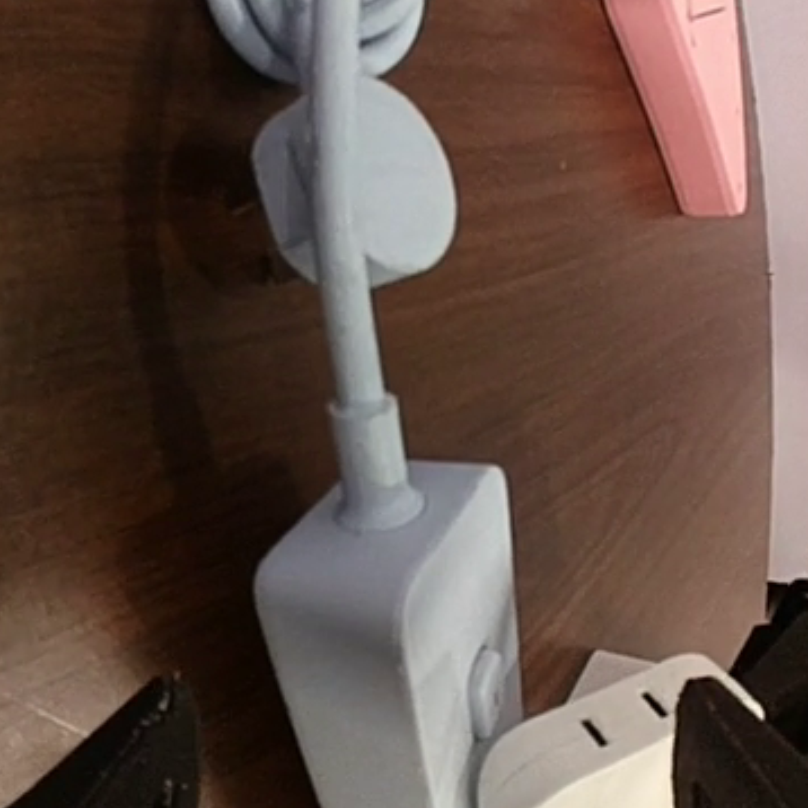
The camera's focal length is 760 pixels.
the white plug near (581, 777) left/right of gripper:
right
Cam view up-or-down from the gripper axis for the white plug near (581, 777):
down
